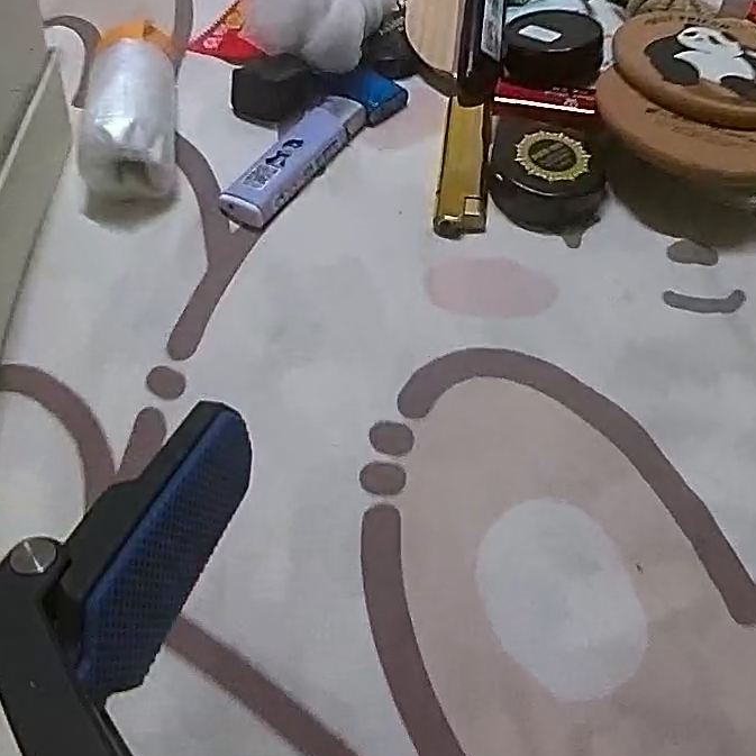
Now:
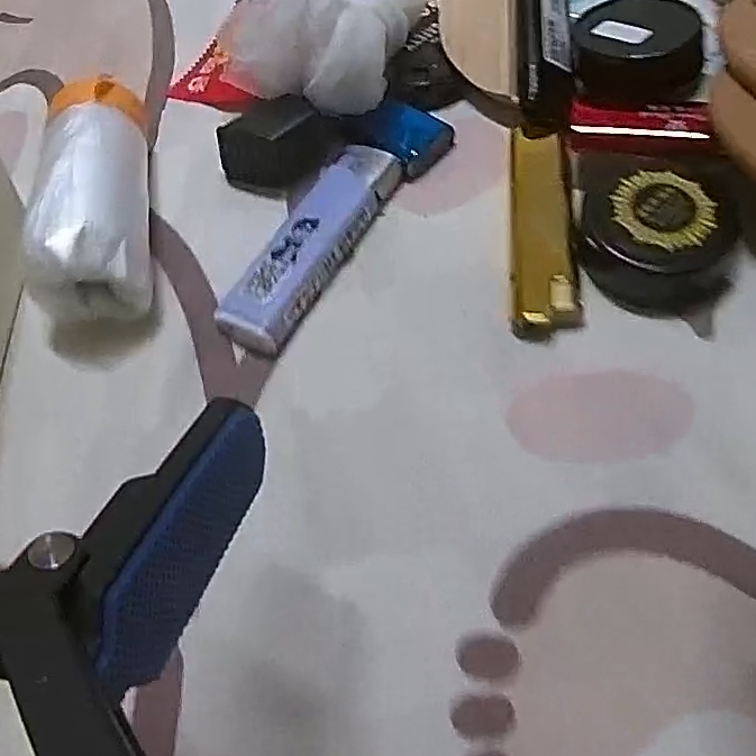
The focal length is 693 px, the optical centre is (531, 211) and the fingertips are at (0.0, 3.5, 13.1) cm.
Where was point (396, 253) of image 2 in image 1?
[356, 171]
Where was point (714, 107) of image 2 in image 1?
[600, 90]
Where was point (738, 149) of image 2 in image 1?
[612, 121]
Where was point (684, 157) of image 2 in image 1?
[576, 126]
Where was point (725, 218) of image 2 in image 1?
[595, 166]
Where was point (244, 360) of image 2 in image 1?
[237, 231]
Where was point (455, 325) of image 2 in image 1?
[394, 220]
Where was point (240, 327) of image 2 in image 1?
[239, 205]
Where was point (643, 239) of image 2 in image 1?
[533, 173]
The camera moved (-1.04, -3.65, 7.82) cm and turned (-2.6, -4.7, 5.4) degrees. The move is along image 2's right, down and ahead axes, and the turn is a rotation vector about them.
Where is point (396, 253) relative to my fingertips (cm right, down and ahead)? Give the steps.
Match in image 1: (356, 171)
Lens distortion: small
Corrected for the turn = (356, 171) rotated by (2.6, 4.7, -5.4) degrees = (410, 154)
Shift in y = 154 - 253 = -99 px
Pixels from centre = 154 - 211 = -57 px
Depth = (focal length * move down - pixels from centre * move ahead) / shift = (693 * (-3.65) - (-57) * 7.82) / (-99) = (-2529.45 - (-445.74)) / (-99) = -2083.71 / (-99) = 21.0 cm
Right of the camera = (x - centre x) * depth / focal length = (396 - 531) * 21.0 / 693 = -4.1 cm
Down from the camera = (y - centre y) * depth / focal length = (253 - 211) * 21.0 / 693 = 1.3 cm
From the fingertips = (right, down, depth) - fingertips = (-4.1, 1.3, 21.0) - (0.0, 3.5, 13.1) = (-4.1, -2.2, 7.9) cm
Would closing now pinch that exact spot? no
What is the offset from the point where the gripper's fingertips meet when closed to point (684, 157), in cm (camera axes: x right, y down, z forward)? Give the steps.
Match in image 1: (576, 126)
Lens distortion: small
Corrected for the turn = (576, 126) rotated by (2.6, 4.7, -5.4) degrees = (624, 86)
Shift in y = 86 - 157 = -71 px
Pixels from centre = 86 - 211 = -125 px
Depth = (focal length * move down - pixels from centre * move ahead) / shift = (693 * (-3.65) - (-125) * 7.82) / (-71) = (-2529.45 - (-977.5)) / (-71) = -1551.95 / (-71) = 21.9 cm
Right of the camera = (x - centre x) * depth / focal length = (684 - 531) * 21.9 / 693 = 4.8 cm
Down from the camera = (y - centre y) * depth / focal length = (157 - 211) * 21.9 / 693 = -1.7 cm
From the fingertips = (right, down, depth) - fingertips = (4.8, -1.7, 21.9) - (0.0, 3.5, 13.1) = (4.8, -5.2, 8.8) cm
Would closing now pinch that exact spot? no
